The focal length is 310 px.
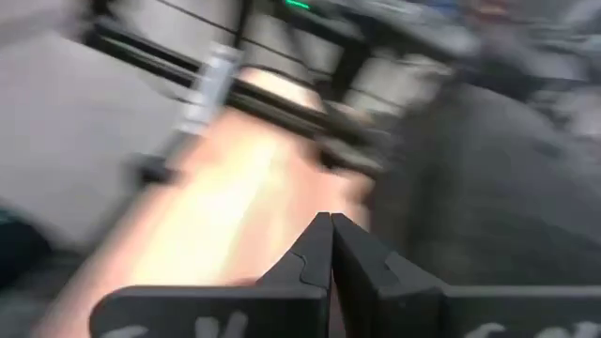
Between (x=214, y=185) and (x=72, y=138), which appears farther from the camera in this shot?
(x=72, y=138)

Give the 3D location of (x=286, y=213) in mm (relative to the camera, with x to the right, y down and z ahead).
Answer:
(-21, 61, 435)

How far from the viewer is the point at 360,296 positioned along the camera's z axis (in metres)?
0.070

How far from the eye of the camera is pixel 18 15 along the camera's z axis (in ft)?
5.983

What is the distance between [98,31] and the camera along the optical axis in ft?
1.689

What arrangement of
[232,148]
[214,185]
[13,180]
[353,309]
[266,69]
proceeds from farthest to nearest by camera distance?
1. [13,180]
2. [266,69]
3. [232,148]
4. [214,185]
5. [353,309]

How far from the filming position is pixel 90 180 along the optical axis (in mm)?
1261

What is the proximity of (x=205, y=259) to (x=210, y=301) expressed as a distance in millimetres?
338

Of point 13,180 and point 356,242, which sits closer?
point 356,242

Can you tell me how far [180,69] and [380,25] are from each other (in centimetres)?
62.6

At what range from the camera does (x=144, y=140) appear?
1.506 m

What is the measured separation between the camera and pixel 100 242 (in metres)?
0.317

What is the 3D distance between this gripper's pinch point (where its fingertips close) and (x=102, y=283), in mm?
288

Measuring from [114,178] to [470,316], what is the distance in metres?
1.516

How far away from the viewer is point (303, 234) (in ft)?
0.282

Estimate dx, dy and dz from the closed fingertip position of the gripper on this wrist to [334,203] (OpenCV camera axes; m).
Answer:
(0.042, 0.033, 0.372)

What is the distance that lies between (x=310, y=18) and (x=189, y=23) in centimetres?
199.6

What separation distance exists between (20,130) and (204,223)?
1.463 m

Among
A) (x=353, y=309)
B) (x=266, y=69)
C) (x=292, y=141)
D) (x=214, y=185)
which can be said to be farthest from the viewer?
(x=266, y=69)

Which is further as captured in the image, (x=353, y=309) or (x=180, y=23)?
(x=180, y=23)

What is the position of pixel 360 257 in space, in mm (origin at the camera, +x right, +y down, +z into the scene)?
(14, 20, 71)

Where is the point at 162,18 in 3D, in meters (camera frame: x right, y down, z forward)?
(-1.104, -1.215, 2.409)

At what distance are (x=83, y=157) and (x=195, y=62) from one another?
41.88 inches

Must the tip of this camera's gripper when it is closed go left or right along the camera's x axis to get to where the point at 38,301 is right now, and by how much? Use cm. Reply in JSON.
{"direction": "left", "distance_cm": 20.7}

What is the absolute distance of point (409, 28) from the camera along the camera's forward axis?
0.903 metres

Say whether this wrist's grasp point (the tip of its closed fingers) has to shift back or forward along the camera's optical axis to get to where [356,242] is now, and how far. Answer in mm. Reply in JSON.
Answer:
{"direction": "back", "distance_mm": 30}

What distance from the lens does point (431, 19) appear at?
1.077 m
